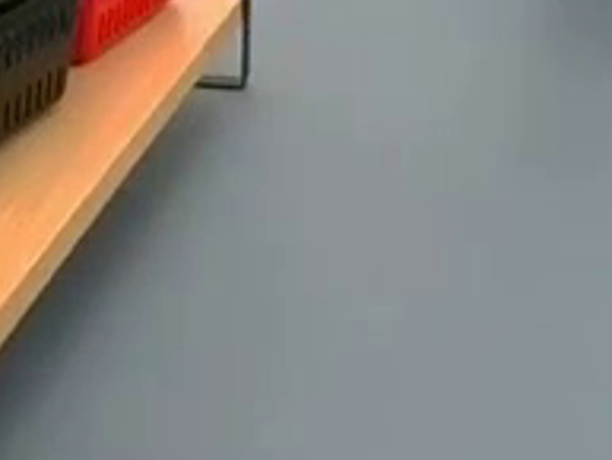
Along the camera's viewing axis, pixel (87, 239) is 40.9 centimeters out.
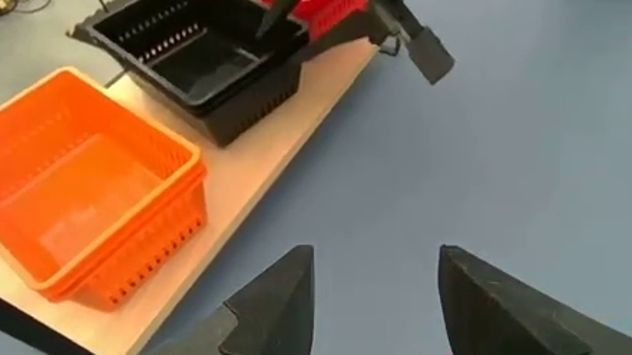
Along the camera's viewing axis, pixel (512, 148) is 41.7 centimeters out.
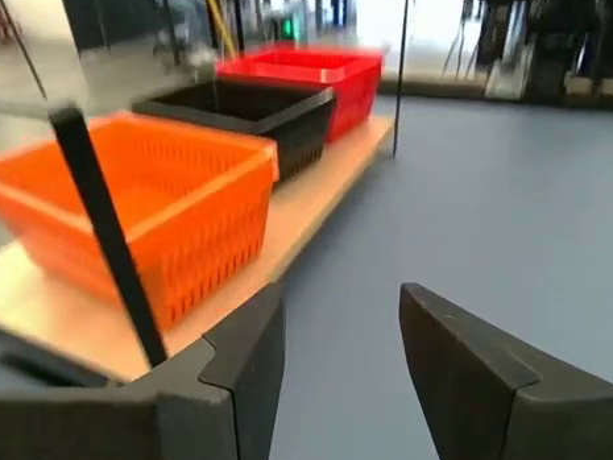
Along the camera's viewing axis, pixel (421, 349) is 9.0 centimeters out.
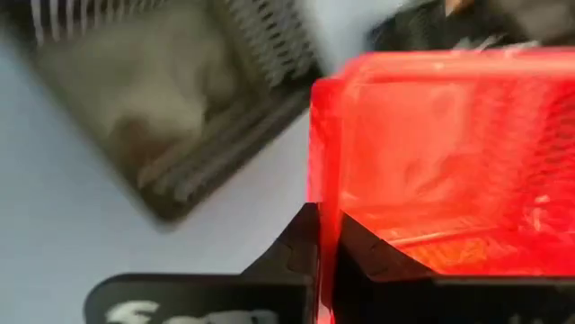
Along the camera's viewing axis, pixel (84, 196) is 16.6 centimeters out.
